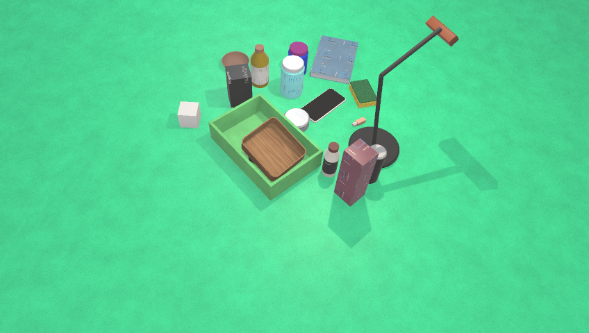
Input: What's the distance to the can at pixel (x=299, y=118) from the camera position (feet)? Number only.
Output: 4.6
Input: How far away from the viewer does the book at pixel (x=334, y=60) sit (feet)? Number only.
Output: 5.3
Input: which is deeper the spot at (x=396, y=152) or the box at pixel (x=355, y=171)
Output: spot at (x=396, y=152)
